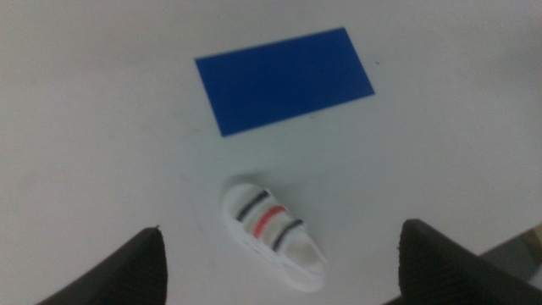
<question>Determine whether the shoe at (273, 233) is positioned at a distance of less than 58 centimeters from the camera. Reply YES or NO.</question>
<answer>YES</answer>
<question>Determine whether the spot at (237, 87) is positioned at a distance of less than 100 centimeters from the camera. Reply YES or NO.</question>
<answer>YES</answer>
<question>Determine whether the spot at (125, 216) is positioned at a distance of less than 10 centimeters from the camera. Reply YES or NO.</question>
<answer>NO</answer>
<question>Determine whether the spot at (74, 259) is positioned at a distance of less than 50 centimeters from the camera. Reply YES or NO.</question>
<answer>YES</answer>
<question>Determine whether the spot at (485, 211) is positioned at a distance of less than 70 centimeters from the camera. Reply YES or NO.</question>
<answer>YES</answer>
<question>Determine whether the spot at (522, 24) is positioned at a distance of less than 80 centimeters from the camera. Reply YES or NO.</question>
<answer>YES</answer>
